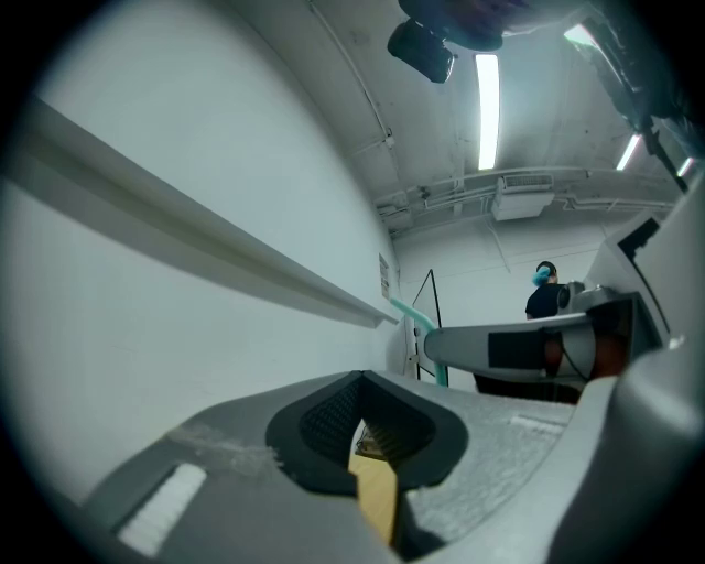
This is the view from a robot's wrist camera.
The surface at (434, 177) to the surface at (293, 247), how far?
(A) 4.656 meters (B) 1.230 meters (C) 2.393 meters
C
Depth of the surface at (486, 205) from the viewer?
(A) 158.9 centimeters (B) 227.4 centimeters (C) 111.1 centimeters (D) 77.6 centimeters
B
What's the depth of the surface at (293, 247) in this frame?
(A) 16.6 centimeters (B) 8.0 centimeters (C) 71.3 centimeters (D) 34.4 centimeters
C
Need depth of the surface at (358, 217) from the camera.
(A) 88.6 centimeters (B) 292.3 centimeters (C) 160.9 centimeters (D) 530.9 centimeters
C
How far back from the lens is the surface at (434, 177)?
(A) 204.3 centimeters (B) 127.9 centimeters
A
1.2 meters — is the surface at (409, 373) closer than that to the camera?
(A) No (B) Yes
A
